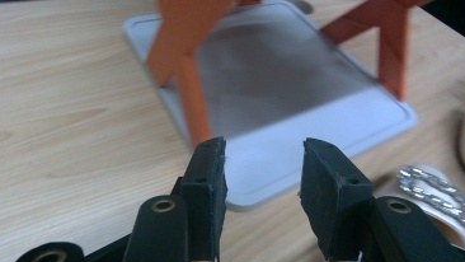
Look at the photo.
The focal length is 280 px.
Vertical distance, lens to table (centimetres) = 20
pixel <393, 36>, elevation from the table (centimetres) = 6
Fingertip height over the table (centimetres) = 10
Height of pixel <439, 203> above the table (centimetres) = 4
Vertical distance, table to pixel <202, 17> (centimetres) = 11
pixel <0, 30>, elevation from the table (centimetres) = 0
